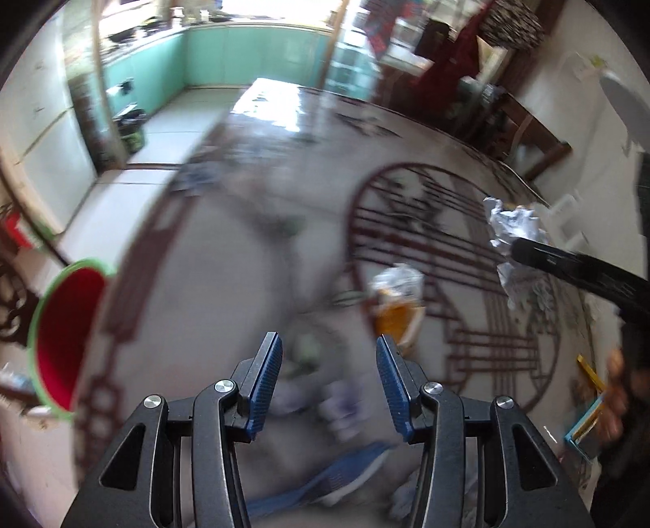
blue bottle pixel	No blue bottle visible
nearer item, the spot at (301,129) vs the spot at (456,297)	The spot at (456,297)
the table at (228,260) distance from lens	23.0cm
